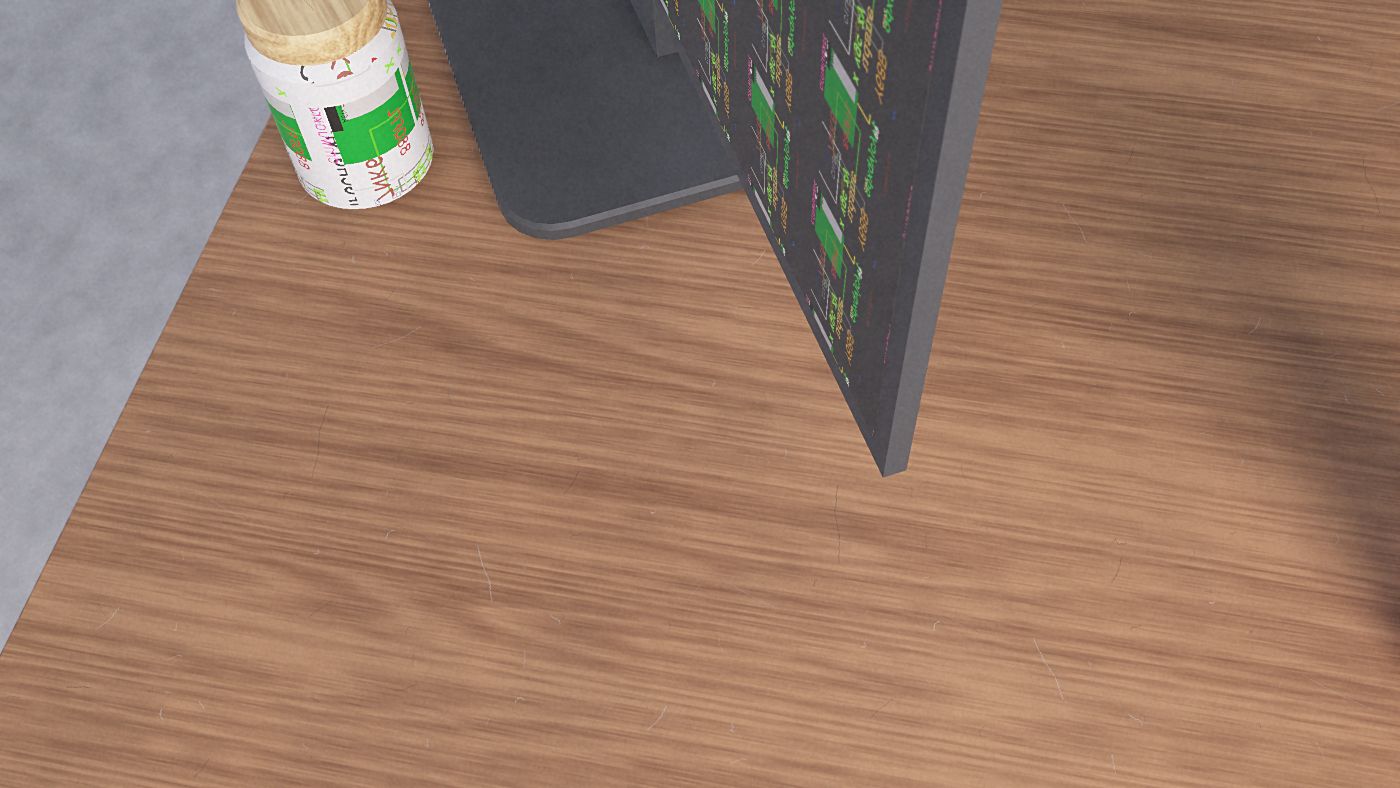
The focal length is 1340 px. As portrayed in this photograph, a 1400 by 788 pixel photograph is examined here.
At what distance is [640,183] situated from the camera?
22.69 inches

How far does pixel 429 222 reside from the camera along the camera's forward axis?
58.1 centimetres

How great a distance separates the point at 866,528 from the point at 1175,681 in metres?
0.118

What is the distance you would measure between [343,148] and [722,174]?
15.8cm

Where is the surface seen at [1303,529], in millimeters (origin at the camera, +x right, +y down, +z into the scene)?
(220, 49, 490)

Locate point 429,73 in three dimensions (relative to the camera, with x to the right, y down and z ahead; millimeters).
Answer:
(-127, -150, 630)

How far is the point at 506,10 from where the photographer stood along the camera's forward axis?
0.638 m

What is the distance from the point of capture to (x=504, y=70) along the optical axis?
0.616m

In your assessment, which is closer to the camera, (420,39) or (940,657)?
(940,657)

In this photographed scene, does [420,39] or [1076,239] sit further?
[420,39]

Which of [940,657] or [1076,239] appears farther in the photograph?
[1076,239]

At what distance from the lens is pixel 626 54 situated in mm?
619

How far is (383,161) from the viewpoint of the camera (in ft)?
1.840

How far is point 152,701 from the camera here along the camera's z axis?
1.531 feet

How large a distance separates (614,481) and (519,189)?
0.146m

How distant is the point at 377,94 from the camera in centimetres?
53.4

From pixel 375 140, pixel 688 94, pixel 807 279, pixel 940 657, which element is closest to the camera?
pixel 807 279

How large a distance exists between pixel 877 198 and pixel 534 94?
30.0 centimetres

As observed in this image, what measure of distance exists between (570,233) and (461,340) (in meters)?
0.067

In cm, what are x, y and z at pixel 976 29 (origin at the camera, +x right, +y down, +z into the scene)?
(5.5, -7.3, 26.9)

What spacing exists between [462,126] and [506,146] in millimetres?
34

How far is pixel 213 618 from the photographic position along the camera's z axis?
483 millimetres

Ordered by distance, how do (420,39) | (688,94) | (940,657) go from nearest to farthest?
(940,657)
(688,94)
(420,39)
